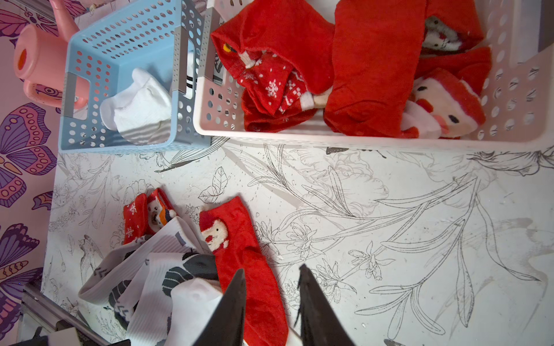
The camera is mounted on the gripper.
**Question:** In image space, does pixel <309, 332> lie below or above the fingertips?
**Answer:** In the camera image, pixel <309, 332> is below the fingertips.

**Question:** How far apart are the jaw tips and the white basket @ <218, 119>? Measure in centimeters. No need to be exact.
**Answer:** Something like 21 cm.

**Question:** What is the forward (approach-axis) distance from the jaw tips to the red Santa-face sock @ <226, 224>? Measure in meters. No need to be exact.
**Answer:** 0.17 m more.

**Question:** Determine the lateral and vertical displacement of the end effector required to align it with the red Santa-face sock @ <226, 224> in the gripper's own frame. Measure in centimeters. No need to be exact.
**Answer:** The gripper should go 7 cm left and 12 cm down.

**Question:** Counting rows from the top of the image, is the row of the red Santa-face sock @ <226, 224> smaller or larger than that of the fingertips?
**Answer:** The row number is smaller for the red Santa-face sock @ <226, 224>.

